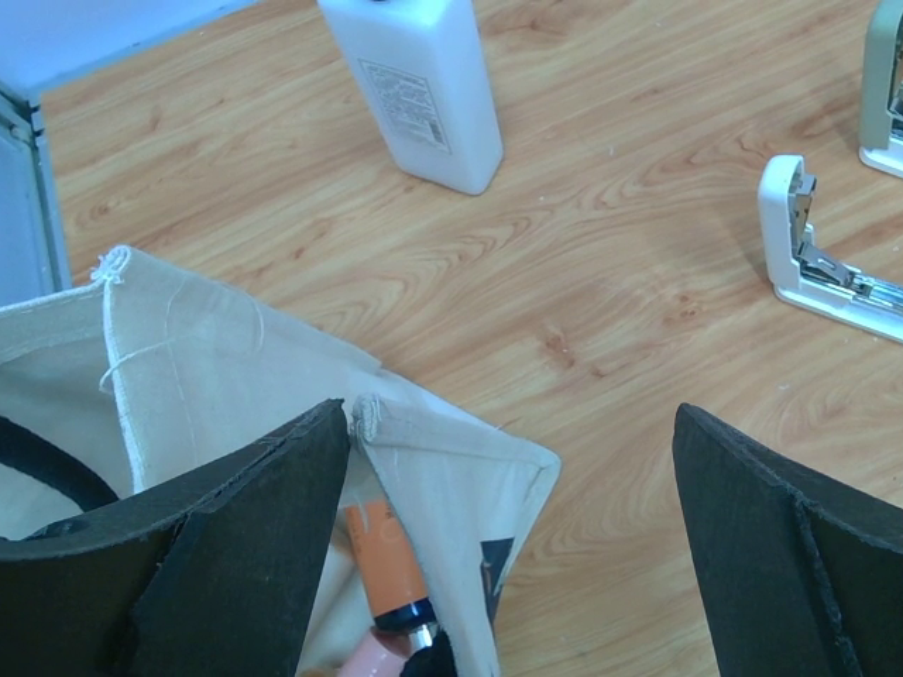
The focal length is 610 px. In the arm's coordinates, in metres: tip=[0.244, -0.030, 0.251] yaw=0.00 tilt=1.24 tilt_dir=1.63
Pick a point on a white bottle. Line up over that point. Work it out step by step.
White bottle: at (409, 43)
Going straight down, the gripper lands at: (566, 506)
Gap right in the image ≈ -0.070 m
Gap up in the image ≈ 0.224 m
Image right, in the arm's axes = (cos(yaw), sin(yaw)) = (cos(0.00), sin(0.00)) = (1.000, 0.000)
Image up, in the arm's axes = (-sin(yaw), cos(yaw)) = (0.000, 1.000)
Move = gap right * image right + gap up * image up = -0.070 * (1.000, 0.000) + 0.224 * (0.000, 1.000) = (-0.070, 0.224) m
New position = tip + move = (0.244, -0.030) + (-0.070, 0.224) = (0.174, 0.194) m
Length of the move = sqrt((-0.070)^2 + 0.224^2) = 0.235 m
Already lined up (within 0.02 m)? 0.235 >= 0.02, so no
